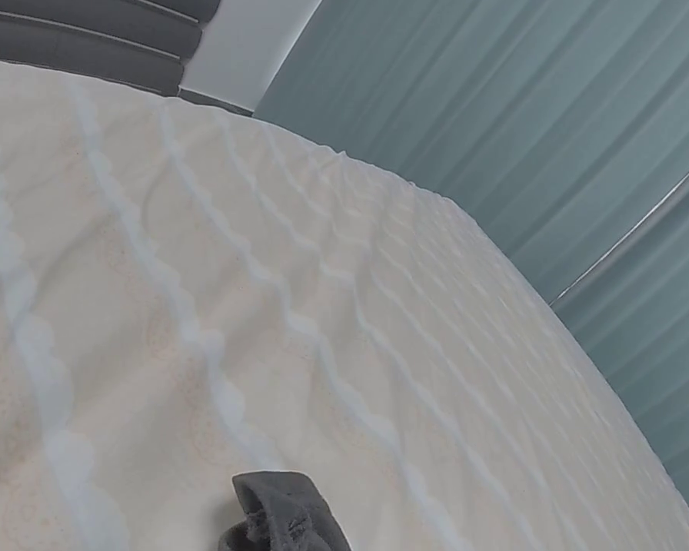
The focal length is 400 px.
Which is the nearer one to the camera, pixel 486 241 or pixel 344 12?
pixel 486 241

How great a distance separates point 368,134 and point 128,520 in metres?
1.851

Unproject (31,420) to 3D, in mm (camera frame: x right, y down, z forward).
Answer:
(-103, 44, 100)

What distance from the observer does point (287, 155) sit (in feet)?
1.555

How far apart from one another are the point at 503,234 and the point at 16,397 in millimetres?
1549

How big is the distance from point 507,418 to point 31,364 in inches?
14.24

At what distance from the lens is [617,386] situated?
1.228m

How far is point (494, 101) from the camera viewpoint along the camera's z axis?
58.82 inches

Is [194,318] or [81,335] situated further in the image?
[194,318]

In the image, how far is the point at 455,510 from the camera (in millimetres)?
201

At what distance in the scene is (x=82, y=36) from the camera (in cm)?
125.8

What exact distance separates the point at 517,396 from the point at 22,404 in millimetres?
421

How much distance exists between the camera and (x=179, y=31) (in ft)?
5.049

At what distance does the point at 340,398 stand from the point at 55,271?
6.23 inches

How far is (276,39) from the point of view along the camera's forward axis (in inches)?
74.79

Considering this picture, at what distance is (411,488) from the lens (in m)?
0.191

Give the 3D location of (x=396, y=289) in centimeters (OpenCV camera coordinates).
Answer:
(5.0, 1.3, 38.7)

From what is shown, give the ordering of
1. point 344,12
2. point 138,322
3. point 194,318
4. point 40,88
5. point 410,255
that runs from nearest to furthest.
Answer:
1. point 138,322
2. point 194,318
3. point 40,88
4. point 410,255
5. point 344,12

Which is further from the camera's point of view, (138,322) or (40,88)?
(40,88)

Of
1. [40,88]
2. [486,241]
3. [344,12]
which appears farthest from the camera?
[344,12]

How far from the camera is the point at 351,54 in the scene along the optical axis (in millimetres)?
1820

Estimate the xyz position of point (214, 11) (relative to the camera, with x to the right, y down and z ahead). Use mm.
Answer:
(-516, -1182, 1584)

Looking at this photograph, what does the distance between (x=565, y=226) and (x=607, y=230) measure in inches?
5.72
